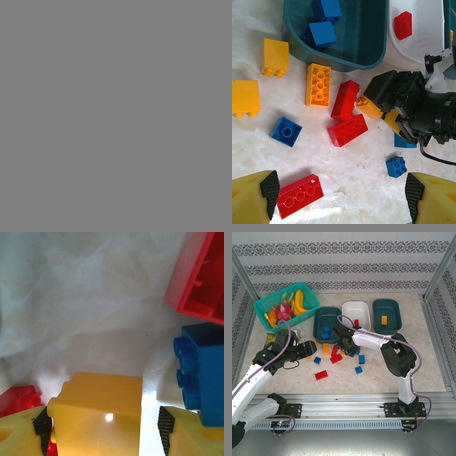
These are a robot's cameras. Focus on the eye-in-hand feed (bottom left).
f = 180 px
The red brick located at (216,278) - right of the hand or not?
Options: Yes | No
Yes

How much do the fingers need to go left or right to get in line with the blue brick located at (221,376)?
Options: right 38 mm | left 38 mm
right 38 mm

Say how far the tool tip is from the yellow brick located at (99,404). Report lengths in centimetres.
2.0 cm

